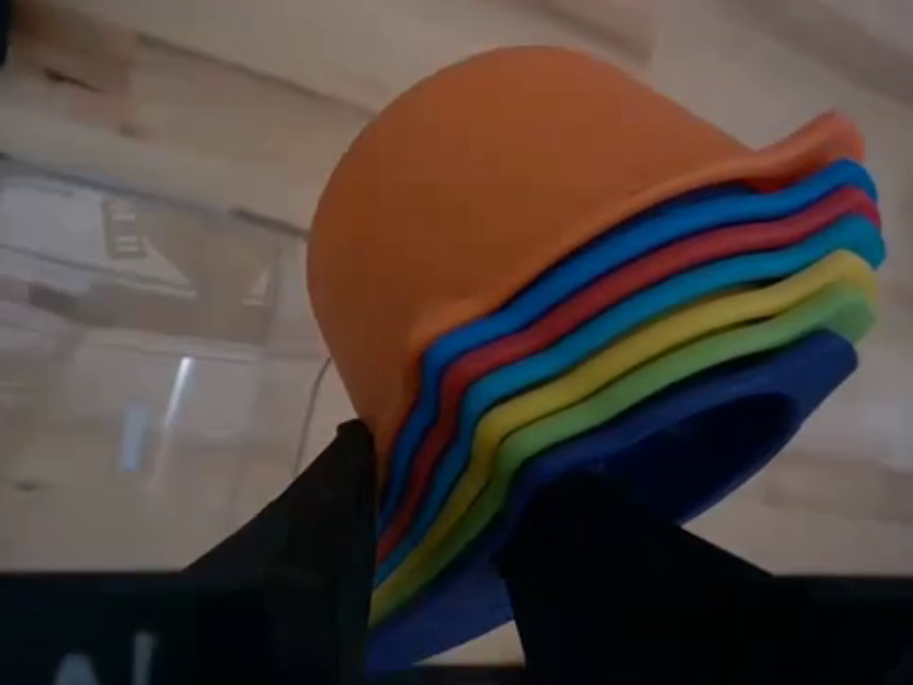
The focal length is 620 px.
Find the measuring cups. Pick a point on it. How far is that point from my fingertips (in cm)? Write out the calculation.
Where the fingertips would meet: pixel (439, 456), depth ≈ 11.0 cm
Measuring cups: pixel (588, 286), depth ≈ 7.5 cm
Ahead = object depth - fingertip depth = 7.5 - 11.0 = -3.5 cm
Right of the fingertips ≈ 1.5 cm
Down from the fingertips ≈ -2.7 cm
Straight-line distance = sqrt(ahead^2 + right^2 + down^2) = sqrt((-3.5)^2 + 1.5^2 + (-2.7)^2) = 4.7 cm
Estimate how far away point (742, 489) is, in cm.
45.8
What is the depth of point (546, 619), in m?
0.077
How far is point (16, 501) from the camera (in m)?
0.314
